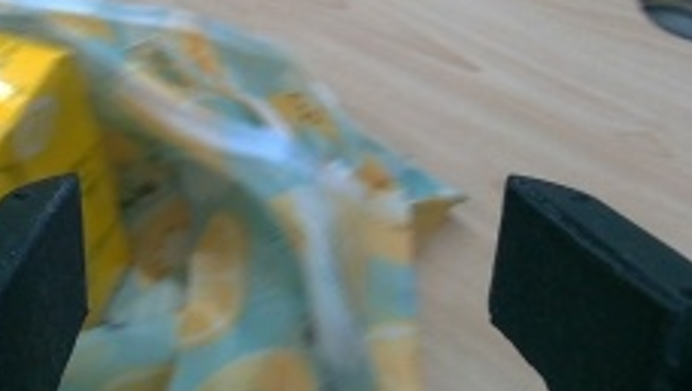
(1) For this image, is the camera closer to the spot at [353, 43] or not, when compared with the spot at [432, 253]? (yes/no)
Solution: No
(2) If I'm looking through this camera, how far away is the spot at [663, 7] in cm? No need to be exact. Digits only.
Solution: 35
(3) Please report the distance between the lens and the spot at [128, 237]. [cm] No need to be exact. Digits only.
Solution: 21
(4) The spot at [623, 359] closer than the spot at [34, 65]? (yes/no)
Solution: Yes
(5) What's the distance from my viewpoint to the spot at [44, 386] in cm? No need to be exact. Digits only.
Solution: 8
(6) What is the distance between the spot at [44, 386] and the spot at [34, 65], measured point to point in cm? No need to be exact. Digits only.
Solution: 9
